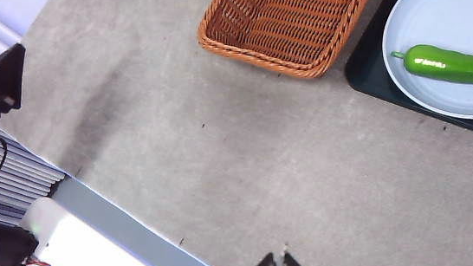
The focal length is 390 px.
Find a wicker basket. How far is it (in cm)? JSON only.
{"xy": [289, 28], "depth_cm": 50.4}
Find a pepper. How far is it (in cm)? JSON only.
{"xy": [425, 61], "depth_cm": 40.2}
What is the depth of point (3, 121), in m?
0.68
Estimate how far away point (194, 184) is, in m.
0.50
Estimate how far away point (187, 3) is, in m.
0.60
